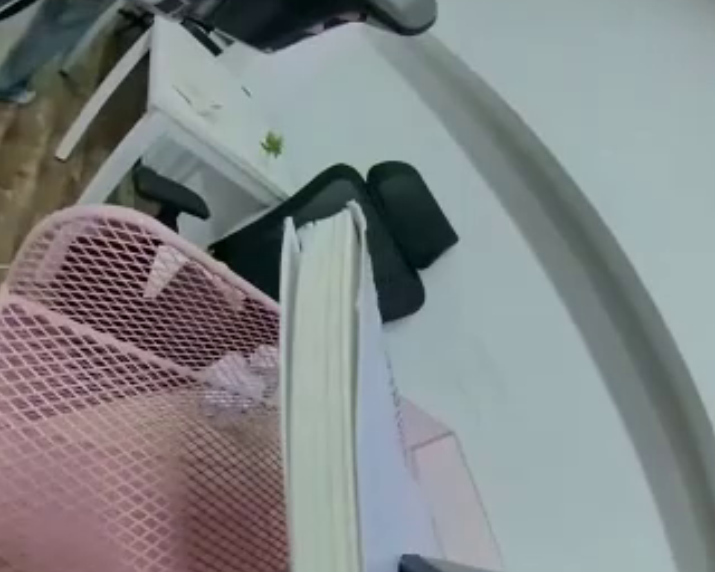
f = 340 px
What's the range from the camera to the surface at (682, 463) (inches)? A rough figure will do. Roughly 22 in.
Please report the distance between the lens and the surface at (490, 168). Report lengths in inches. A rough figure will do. Roughly 42 in from the viewpoint.
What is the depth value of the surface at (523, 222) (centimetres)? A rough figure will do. The camera is 97 cm from the surface at (523, 222).
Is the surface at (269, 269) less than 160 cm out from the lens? Yes.
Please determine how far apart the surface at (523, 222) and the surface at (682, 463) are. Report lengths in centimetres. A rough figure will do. 82 cm or so.
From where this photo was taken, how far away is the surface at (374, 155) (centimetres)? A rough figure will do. I'd estimate 126 cm.
